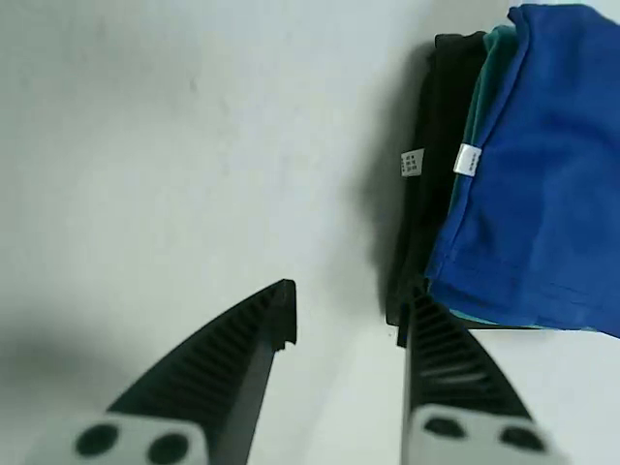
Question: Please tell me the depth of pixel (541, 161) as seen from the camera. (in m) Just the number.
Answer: 0.204

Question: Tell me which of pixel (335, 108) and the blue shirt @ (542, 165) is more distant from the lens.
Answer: pixel (335, 108)

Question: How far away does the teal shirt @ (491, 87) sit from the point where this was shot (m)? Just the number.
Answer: 0.219

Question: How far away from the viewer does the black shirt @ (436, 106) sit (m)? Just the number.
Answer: 0.245

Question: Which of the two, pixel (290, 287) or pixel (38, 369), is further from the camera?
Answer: pixel (38, 369)

